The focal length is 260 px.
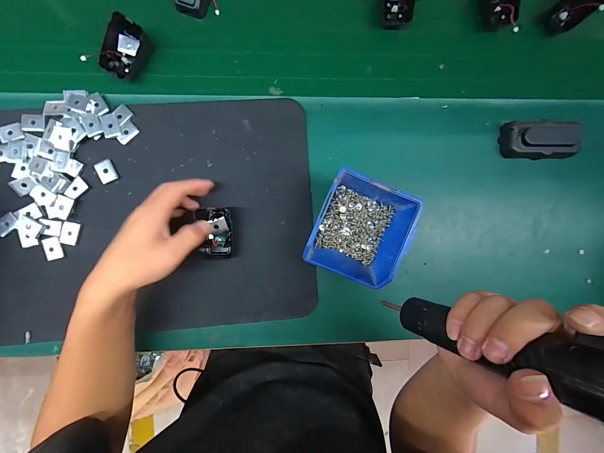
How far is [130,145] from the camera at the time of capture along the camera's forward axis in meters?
0.34

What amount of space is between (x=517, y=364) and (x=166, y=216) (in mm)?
315

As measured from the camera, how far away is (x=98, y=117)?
13.00 inches

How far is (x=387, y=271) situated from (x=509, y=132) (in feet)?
0.86

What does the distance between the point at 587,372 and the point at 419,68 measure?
0.39 meters

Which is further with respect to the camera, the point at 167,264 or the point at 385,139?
the point at 385,139

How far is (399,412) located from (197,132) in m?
0.45

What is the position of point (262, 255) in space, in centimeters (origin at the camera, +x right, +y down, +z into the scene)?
(-5.5, 4.0, 35.8)

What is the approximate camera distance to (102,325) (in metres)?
0.25

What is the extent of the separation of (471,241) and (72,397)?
509mm

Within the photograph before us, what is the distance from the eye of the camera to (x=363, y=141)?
37.1 centimetres

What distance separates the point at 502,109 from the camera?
0.36 metres

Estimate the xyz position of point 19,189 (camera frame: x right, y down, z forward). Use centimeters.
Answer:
(-35.4, -4.7, 32.6)

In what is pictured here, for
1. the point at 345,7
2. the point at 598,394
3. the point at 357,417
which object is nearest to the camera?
the point at 598,394

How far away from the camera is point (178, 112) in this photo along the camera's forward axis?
344mm

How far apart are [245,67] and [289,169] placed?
15.8 cm

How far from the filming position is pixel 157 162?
13.59 inches

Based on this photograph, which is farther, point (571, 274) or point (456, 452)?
point (571, 274)

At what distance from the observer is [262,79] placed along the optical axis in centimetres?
36.4

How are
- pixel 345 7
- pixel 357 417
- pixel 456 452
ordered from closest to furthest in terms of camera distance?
pixel 456 452 → pixel 357 417 → pixel 345 7

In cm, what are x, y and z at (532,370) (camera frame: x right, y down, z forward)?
(12.8, 8.0, 14.4)

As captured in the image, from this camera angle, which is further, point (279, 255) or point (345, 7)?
point (345, 7)

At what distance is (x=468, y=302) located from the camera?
0.20 m
